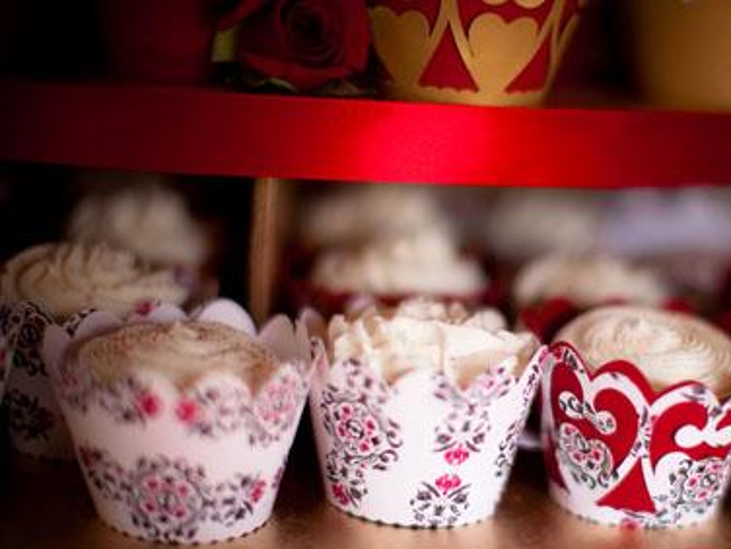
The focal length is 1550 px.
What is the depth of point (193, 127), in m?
0.46
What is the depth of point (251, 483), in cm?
48.1
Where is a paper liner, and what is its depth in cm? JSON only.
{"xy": [181, 435], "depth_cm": 46.3}
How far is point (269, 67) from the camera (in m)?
0.47
